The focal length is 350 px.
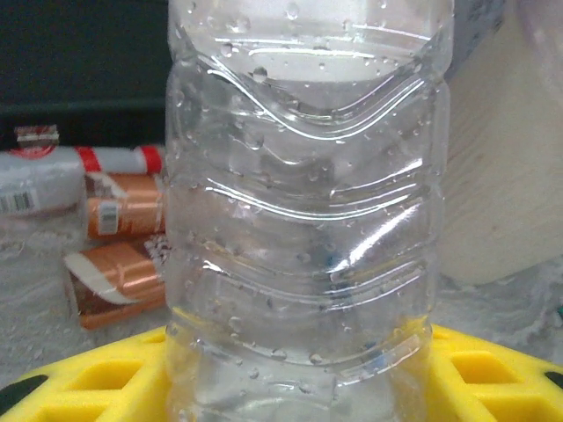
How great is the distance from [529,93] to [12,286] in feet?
1.372

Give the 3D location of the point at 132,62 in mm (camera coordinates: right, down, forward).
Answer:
(-164, -159, 366)

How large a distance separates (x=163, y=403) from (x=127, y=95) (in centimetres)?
33.7

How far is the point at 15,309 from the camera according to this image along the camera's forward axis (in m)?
0.262

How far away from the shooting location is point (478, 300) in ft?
1.439

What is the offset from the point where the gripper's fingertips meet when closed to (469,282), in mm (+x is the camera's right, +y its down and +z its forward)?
(239, 58, 355)

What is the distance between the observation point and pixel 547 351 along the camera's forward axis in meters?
0.430

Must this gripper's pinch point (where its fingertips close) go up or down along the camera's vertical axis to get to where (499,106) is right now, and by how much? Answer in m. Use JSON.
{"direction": "up", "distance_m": 0.118}

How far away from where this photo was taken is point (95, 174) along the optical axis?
28.0 cm

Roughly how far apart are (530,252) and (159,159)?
40.8 centimetres

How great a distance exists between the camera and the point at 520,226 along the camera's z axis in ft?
1.109

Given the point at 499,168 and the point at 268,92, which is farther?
the point at 499,168

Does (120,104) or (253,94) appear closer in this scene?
(253,94)

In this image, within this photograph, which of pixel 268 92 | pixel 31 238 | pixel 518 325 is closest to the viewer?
pixel 268 92

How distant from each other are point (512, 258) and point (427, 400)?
393 millimetres

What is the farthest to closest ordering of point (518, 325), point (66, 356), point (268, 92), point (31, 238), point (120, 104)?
point (518, 325), point (120, 104), point (31, 238), point (66, 356), point (268, 92)

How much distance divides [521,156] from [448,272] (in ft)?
0.631

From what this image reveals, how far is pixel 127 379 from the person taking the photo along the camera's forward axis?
70mm

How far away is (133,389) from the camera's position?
0.060 m

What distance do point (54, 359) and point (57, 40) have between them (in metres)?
0.304

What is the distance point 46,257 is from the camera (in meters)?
0.290

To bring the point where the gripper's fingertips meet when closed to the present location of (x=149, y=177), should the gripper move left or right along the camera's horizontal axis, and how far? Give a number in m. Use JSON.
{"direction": "left", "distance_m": 0.121}

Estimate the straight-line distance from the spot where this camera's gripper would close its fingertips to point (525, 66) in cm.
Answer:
26.3

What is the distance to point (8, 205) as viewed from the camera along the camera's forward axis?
0.268 meters

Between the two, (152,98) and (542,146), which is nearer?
(542,146)

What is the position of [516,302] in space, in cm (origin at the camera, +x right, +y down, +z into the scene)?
(31.2, 12.3, 46.0)

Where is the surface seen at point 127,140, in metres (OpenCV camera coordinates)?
(-0.168, -0.076, 0.364)
